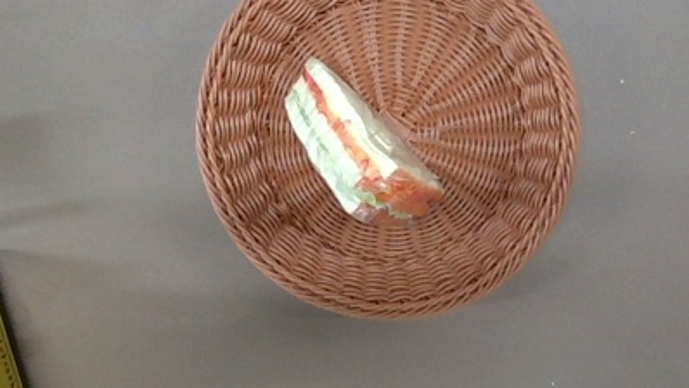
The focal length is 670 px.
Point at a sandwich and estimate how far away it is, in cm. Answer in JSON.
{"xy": [357, 146], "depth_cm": 46.2}
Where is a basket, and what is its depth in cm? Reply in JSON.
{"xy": [504, 42], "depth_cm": 52.3}
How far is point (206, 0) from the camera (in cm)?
54.9
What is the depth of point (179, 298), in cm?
61.5
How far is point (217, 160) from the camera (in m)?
0.531
